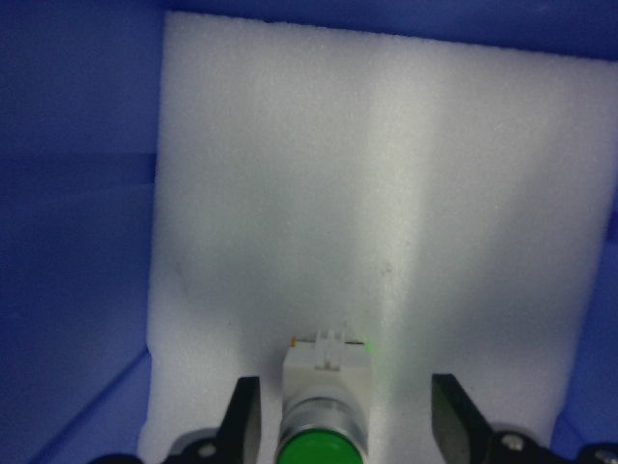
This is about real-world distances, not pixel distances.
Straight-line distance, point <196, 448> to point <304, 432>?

roughly 2.0 in

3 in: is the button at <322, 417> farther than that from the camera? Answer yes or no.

yes

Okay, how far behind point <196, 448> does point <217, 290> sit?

Looks like 3.9 in.

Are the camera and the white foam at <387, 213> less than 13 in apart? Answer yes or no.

yes

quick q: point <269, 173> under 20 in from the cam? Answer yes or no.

yes

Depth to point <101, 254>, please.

6.4 in.

